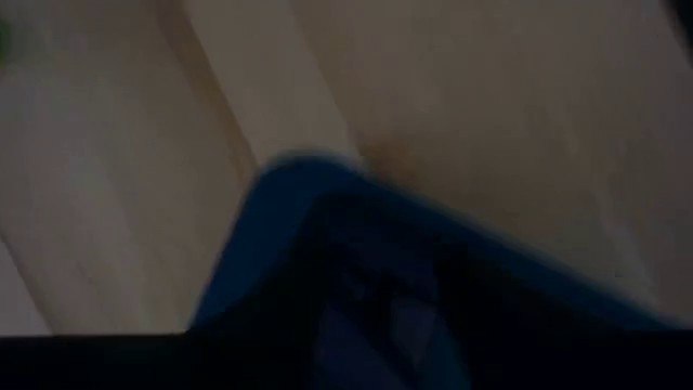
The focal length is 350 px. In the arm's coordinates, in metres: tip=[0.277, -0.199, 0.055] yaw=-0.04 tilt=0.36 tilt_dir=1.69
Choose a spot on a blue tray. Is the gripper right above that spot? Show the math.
Blue tray: pixel (325, 226)
Spot straight below the gripper: (377, 239)
Error right in the image ≈ -0.025 m
Error up in the image ≈ 0.006 m
Image right, in the arm's axes = (cos(yaw), sin(yaw)) = (cos(-0.04), sin(-0.04)) = (0.999, -0.040)
Image up, in the arm's axes = (-sin(yaw), cos(yaw)) = (0.040, 0.999)
Move = error right × image right + error up × image up = -0.025 × (0.999, -0.040) + 0.006 × (0.040, 0.999) = (-0.025, 0.007) m
Goal = tip + move = (0.277, -0.199) + (-0.025, 0.007) = (0.252, -0.192) m
Length of the move = √((-0.025)² + 0.007²) = 0.026 m
Lined up (within 0.02 m)? 0.026 ≥ 0.02, so no
